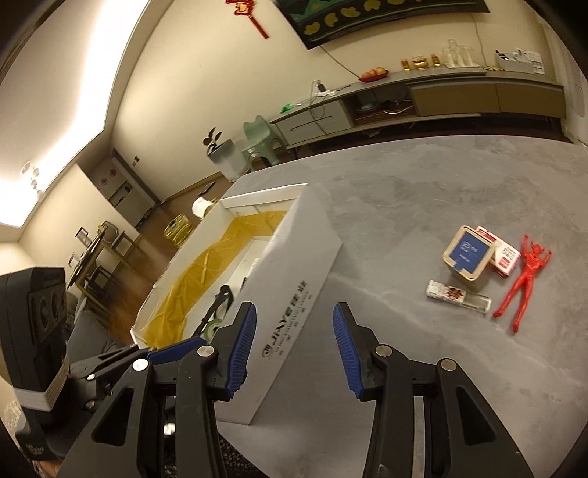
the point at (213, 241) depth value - 0.421 m
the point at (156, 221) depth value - 3.929 m
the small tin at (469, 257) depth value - 0.174 m
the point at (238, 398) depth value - 0.206 m
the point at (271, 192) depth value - 0.327 m
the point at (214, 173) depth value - 3.100 m
